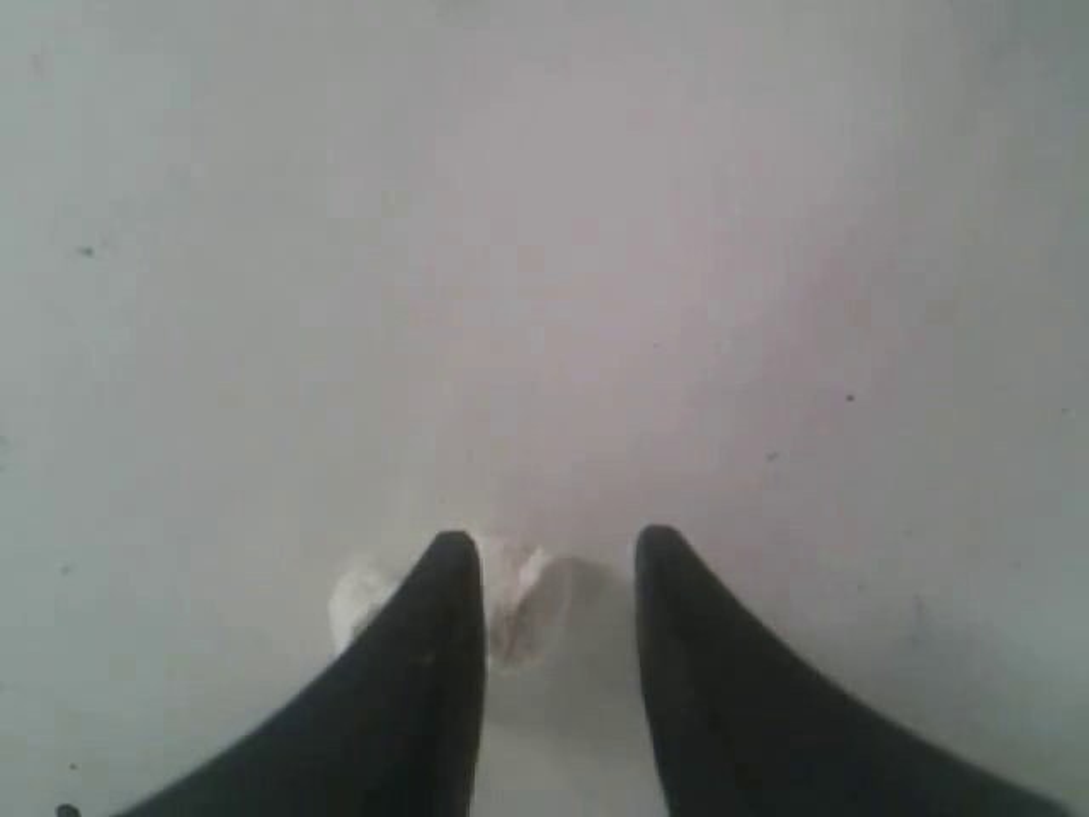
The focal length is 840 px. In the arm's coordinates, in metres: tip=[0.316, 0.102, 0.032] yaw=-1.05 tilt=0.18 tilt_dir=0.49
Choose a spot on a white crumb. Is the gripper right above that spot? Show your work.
White crumb: pixel (519, 599)
Spot straight below the gripper: (548, 552)
Gap right in the picture ≈ -0.004 m
Gap up in the picture ≈ -0.008 m
Picture right, in the arm's axes = (cos(yaw), sin(yaw)) = (cos(-1.05), sin(-1.05)) = (0.498, -0.867)
Picture up, in the arm's axes = (-sin(yaw), cos(yaw)) = (0.867, 0.498)
Move = gap right × picture right + gap up × picture up = -0.004 × (0.498, -0.867) + (-0.008) × (0.867, 0.498) = (-0.009, -0.001) m
Target = tip + move = (0.316, 0.102) + (-0.009, -0.001) = (0.307, 0.101) m
Distance to move = √((-0.009)² + (-0.001)²) = 0.009 m
Lined up (within 0.02 m)? 0.009 < 0.02, so yes
